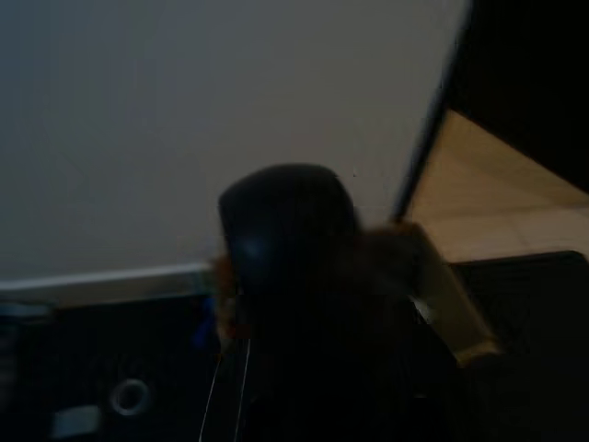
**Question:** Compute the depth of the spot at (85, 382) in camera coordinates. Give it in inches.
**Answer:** It's 24.4 inches away.

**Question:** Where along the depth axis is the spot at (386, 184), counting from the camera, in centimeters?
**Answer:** It's 60.3 centimeters away.

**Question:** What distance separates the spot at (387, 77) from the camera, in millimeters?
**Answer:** About 464 millimeters from the camera.

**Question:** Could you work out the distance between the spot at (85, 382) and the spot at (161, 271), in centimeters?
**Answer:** Looks like 21.5 centimeters.

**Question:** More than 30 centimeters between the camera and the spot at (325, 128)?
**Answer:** yep

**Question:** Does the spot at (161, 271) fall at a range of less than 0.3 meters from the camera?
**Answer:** nope

